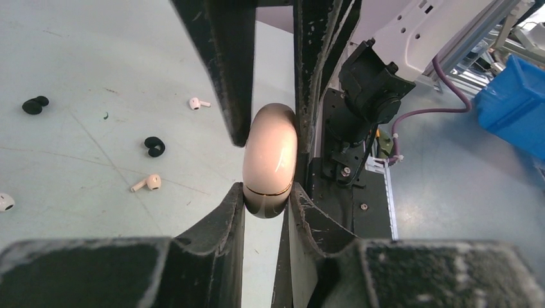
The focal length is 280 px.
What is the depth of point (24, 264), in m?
0.03
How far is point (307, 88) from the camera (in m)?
0.11
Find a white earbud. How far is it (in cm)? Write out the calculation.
Position in the image: (152, 181)
Edges: (131, 187), (161, 180)
Size in pixels = √((161 − 131)² + (187 − 180)²) = 31 px
Physical size ≈ 3.2 cm
Distance from the camera = focal length × physical size ÷ size in pixels = 280 × 3.2 ÷ 31 = 28.9 cm
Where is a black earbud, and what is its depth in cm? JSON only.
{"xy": [33, 106], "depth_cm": 32.0}
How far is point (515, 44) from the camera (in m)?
0.75
